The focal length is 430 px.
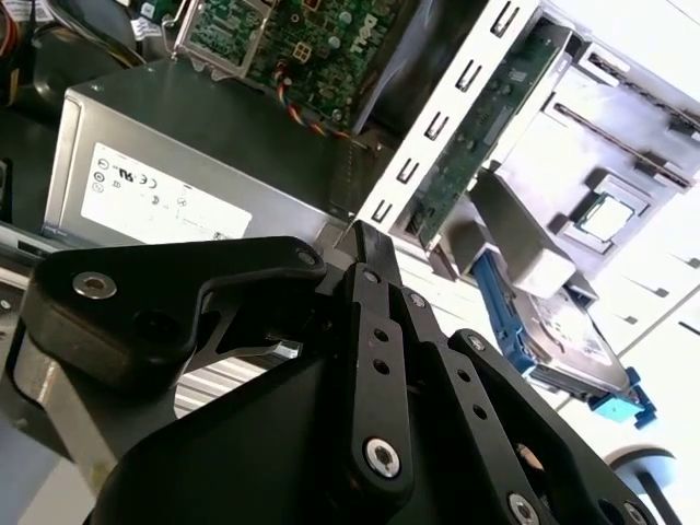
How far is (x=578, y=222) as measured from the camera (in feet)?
1.213

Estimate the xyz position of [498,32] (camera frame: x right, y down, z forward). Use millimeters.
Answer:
(56, -85, 159)

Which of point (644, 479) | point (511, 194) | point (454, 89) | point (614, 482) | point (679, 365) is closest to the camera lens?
point (614, 482)

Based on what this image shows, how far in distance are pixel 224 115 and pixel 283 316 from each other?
18.0 centimetres

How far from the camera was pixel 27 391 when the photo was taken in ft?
0.240

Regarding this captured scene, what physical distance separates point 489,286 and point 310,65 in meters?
0.212

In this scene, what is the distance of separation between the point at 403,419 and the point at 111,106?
0.193m

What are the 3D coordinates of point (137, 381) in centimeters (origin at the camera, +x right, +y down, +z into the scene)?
(-3.2, 1.8, 6.6)

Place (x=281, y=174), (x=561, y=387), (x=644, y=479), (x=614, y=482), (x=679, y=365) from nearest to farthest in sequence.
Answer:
1. (x=614, y=482)
2. (x=281, y=174)
3. (x=561, y=387)
4. (x=679, y=365)
5. (x=644, y=479)

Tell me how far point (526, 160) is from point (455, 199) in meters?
0.104

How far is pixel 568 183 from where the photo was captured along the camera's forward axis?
14.24 inches

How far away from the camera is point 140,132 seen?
19.6cm

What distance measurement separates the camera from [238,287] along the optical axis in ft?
0.310

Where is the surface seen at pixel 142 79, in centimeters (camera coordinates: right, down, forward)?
(-11.2, -9.9, 23.3)

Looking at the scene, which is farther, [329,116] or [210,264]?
[329,116]

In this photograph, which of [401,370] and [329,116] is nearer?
[401,370]

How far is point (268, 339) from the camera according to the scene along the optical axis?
0.110 meters

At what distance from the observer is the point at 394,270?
0.446ft

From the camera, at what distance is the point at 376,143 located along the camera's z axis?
0.329m

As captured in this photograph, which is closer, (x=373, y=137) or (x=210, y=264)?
(x=210, y=264)

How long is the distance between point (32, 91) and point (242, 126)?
0.198 metres

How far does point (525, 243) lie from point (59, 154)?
0.253 metres

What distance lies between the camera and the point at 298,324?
0.373ft
